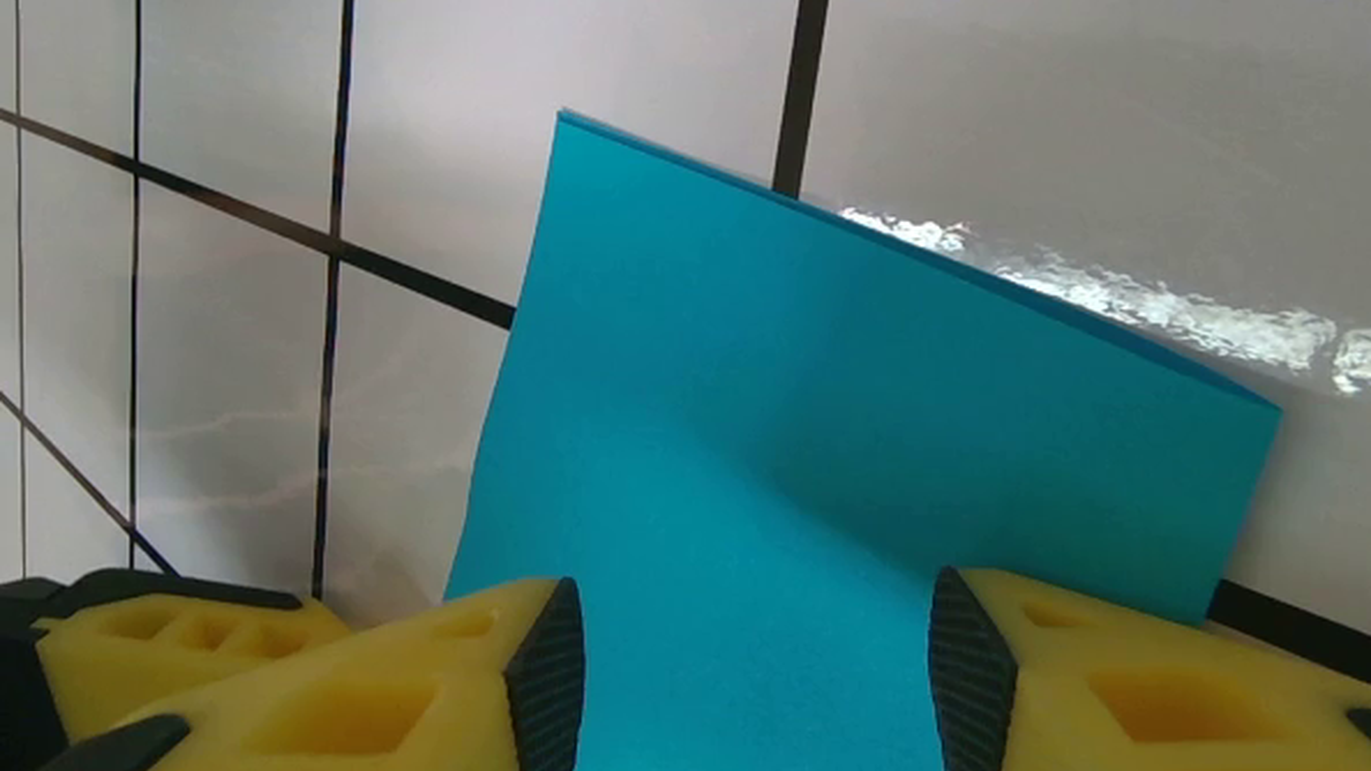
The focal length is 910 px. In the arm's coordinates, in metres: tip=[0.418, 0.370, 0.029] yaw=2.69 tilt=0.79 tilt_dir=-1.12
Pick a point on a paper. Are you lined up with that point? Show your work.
Paper: pixel (852, 462)
Spot straight below the gripper: (825, 588)
Gap right in the image ≈ 0.005 m
Gap up in the image ≈ 0.015 m
Image right, in the arm's axes = (cos(yaw), sin(yaw)) = (cos(2.69), sin(2.69)) = (-0.900, 0.436)
Image up, in the arm's axes = (-sin(yaw), cos(yaw)) = (-0.436, -0.900)
Move = gap right · image right + gap up · image up = 0.005 · (-0.900, 0.436) + 0.015 · (-0.436, -0.900) = (-0.011, -0.011) m
Goal = tip + move = (0.418, 0.370) + (-0.011, -0.011) = (0.407, 0.359) m
Distance to move = √((-0.011)² + (-0.011)²) = 0.016 m
Lined up (within 0.02 m)? 0.016 < 0.02, so yes
